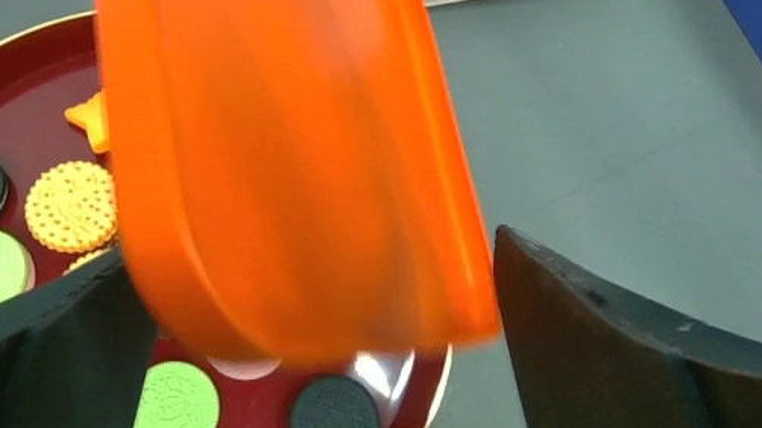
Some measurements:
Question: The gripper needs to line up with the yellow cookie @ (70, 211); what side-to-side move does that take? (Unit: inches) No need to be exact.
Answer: 5 inches left

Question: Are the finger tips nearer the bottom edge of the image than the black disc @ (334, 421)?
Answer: no

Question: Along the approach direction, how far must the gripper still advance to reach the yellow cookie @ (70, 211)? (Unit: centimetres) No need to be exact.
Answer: about 9 centimetres

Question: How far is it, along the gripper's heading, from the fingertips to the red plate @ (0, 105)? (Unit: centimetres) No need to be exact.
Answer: about 15 centimetres

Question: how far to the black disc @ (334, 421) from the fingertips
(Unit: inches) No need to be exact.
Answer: about 7 inches

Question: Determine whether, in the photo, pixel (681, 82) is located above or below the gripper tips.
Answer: above

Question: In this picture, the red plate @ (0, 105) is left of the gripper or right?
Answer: left

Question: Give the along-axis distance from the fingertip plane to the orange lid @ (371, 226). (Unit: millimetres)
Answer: about 11 millimetres

